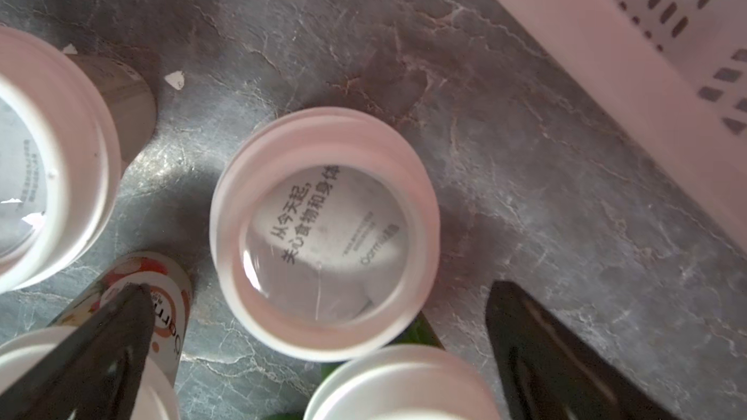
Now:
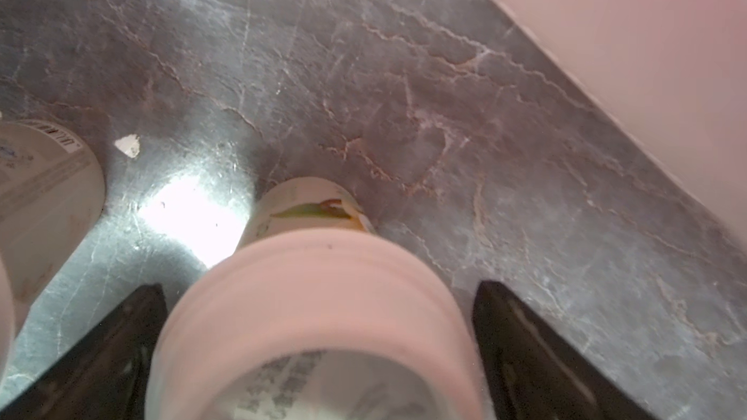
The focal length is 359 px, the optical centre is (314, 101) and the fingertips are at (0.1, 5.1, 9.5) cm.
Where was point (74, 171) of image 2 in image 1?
[138, 93]
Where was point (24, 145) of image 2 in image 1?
[106, 67]
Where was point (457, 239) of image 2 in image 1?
[437, 163]
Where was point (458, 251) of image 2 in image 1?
[437, 173]
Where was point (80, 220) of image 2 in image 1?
[141, 133]
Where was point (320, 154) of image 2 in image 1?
[326, 90]
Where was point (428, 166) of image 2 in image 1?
[413, 102]
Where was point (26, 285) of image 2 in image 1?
[122, 155]
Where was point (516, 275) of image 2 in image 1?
[485, 195]
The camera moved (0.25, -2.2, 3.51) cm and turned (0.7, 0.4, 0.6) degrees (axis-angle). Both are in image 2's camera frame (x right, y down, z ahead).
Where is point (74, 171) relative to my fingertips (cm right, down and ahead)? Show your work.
Same point in image 1: (138, 93)
Lens distortion: small
With the camera's turn undone = (138, 93) rotated by (-0.7, -0.4, -0.6) degrees = (135, 99)
Parallax in y = 99 − 171 = -72 px
Pixels from centre = 99 − 101 = -2 px
Depth = (focal length × move down − pixels from centre × move ahead) ÷ parallax = (359 × (-2.2) − (-2) × 3.51) ÷ (-72) = (-789.8 − (-7.02)) ÷ (-72) = -782.78 ÷ (-72) = 10.9 cm
Right of the camera = (x − centre x) × depth ÷ focal length = (74 − 314) × 10.9 ÷ 359 = -7.3 cm
Down from the camera = (y − centre y) × depth ÷ focal length = (171 − 101) × 10.9 ÷ 359 = 2.1 cm
From the fingertips = (right, down, depth) − fingertips = (-7.3, 2.1, 10.9) − (0.1, 5.1, 9.5) = (-7.4, -3.0, 1.4) cm
Between the fingers? no
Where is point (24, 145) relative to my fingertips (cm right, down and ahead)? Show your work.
Same point in image 1: (106, 67)
Lens distortion: small
With the camera's turn undone = (106, 67) rotated by (-0.7, -0.4, -0.6) degrees = (103, 73)
Parallax in x = 103 − 24 = 79 px
Pixels from centre = 103 − 314 = -211 px
Depth = (focal length × move right − pixels from centre × move ahead) ÷ parallax = (359 × 0.25 − (-211) × 3.51) ÷ 79 = (89.75 − (-740.61)) ÷ 79 = 830.36 ÷ 79 = 10.5 cm
Right of the camera = (x − centre x) × depth ÷ focal length = (24 − 314) × 10.5 ÷ 359 = -8.5 cm
Down from the camera = (y − centre y) × depth ÷ focal length = (145 − 101) × 10.5 ÷ 359 = 1.3 cm
From the fingertips = (right, down, depth) − fingertips = (-8.5, 1.3, 10.5) − (0.1, 5.1, 9.5) = (-8.6, -3.8, 1.0) cm
Between the fingers? no
